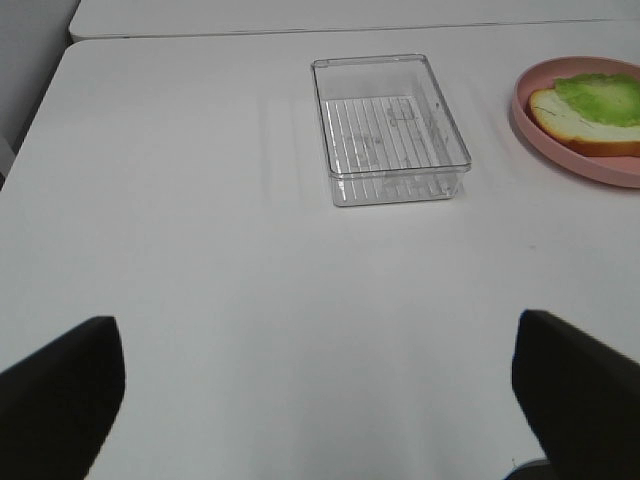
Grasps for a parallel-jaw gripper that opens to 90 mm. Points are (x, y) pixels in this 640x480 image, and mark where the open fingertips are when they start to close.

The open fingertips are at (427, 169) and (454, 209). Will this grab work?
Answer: Yes

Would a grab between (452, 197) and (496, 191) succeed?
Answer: No

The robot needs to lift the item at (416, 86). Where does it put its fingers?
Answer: [[416, 124], [458, 122]]

